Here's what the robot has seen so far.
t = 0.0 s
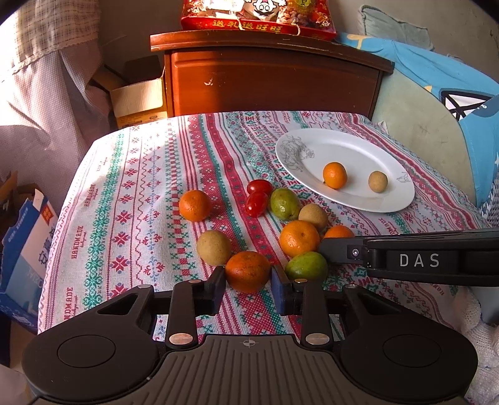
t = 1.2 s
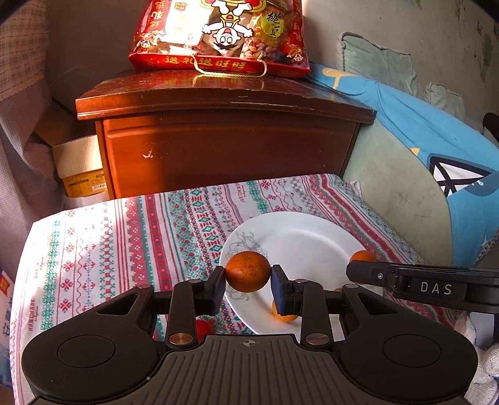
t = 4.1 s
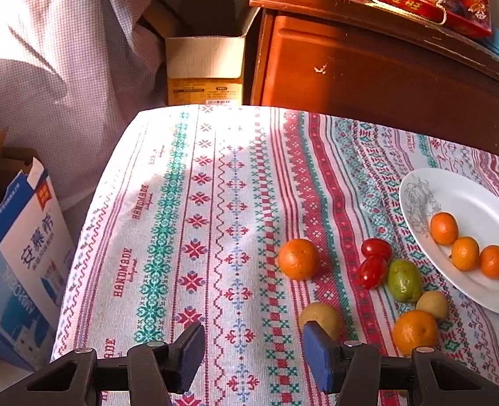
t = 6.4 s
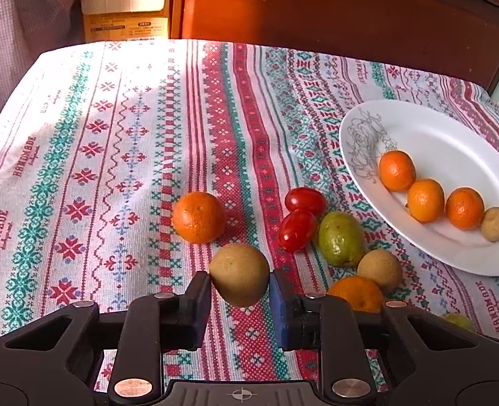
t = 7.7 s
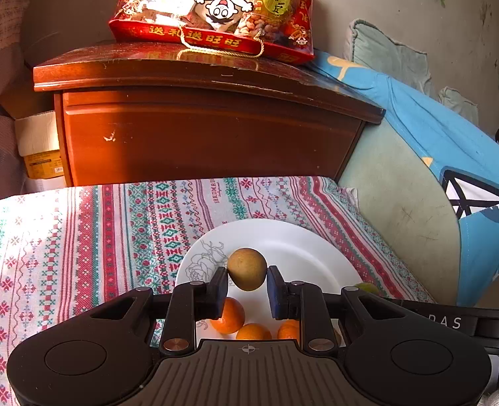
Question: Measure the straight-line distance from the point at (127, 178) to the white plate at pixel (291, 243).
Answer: about 225mm

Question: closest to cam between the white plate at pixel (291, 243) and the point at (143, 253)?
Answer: the point at (143, 253)

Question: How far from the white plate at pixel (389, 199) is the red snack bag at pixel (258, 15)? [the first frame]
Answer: about 521mm

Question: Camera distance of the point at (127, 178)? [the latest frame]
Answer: about 297mm

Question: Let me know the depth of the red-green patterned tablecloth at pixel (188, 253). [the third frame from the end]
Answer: about 237mm

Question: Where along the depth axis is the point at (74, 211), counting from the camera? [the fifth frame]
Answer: about 237mm

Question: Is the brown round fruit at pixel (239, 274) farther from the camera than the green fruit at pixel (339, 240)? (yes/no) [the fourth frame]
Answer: no

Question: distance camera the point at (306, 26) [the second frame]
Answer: about 542mm

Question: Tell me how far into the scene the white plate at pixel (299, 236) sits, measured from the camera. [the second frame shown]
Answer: about 317mm

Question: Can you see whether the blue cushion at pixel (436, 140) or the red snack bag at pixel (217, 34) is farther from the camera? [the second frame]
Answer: the red snack bag

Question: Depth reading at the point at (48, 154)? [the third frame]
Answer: about 455mm

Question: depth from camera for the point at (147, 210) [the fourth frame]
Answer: about 216mm

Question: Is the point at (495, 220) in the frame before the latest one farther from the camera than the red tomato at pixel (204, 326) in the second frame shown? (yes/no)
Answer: yes

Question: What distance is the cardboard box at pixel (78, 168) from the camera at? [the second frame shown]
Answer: about 365mm

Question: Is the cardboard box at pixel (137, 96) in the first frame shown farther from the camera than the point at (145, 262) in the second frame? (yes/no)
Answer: yes

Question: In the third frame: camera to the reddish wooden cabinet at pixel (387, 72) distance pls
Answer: about 373mm

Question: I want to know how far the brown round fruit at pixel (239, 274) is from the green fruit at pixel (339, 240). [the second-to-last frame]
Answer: about 88mm

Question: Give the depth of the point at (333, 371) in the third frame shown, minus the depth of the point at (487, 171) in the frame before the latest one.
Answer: -224mm

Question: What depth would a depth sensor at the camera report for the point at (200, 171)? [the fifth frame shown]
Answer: about 332mm

